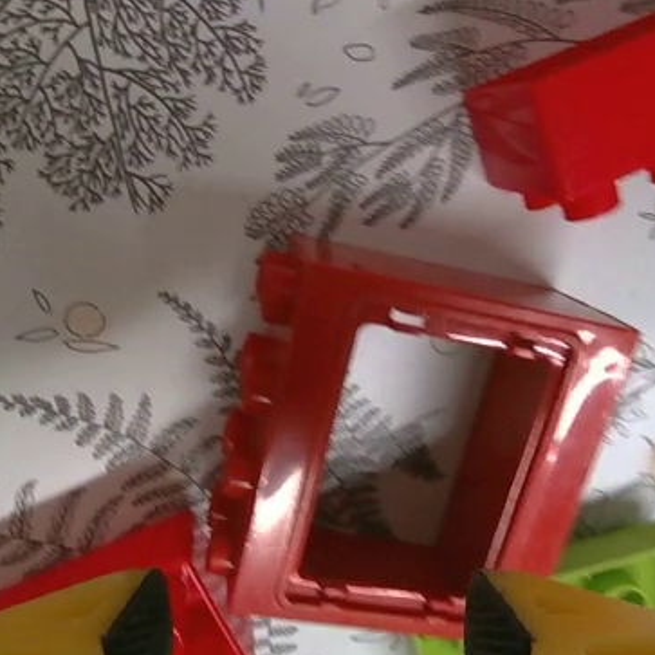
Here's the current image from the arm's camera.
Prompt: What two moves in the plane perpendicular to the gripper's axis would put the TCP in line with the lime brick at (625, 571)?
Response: right: 7cm, down: 4cm

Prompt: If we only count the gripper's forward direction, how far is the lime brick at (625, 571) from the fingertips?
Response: 5cm

